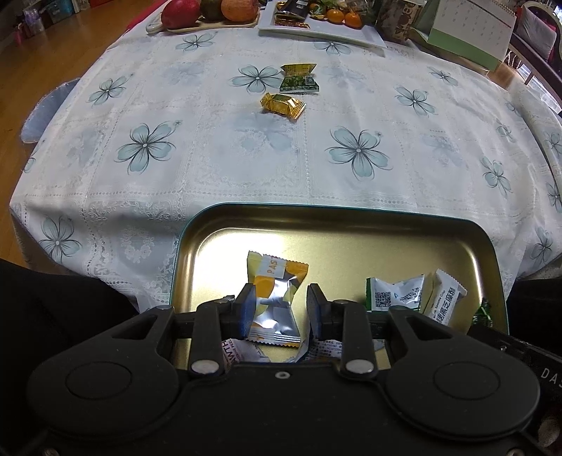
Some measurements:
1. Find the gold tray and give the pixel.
<351, 224>
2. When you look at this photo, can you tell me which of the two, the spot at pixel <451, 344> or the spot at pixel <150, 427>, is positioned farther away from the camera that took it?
the spot at pixel <451, 344>
